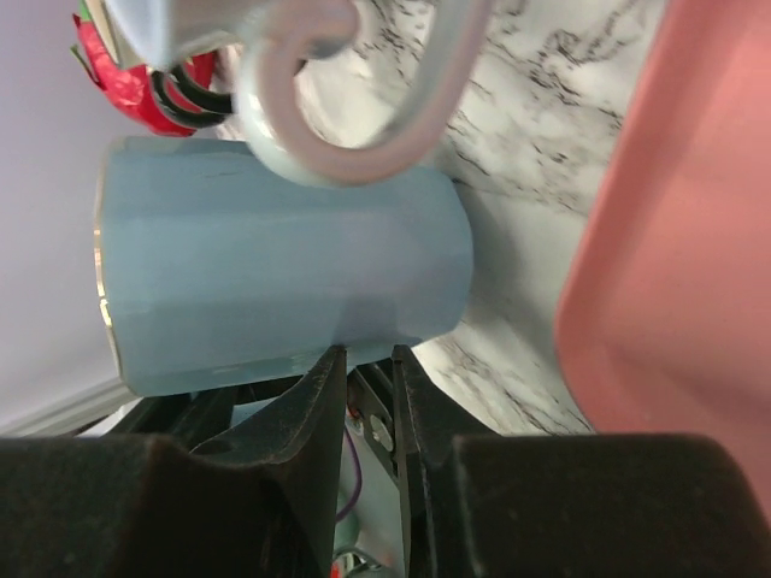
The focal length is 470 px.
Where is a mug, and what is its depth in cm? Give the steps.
Location: (234, 273)
Edges: (96, 266), (471, 266)
Size in the image = 471 - 96 = 375 px
Real size ≈ 10.4 cm
Distance from the camera = focal length * real size / size in the image = 470 * 10.4 / 375 = 13.0 cm
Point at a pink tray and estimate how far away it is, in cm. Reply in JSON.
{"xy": [665, 312], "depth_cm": 12.0}
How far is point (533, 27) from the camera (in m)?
0.12
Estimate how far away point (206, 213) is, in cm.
12.9
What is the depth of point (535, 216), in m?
0.15
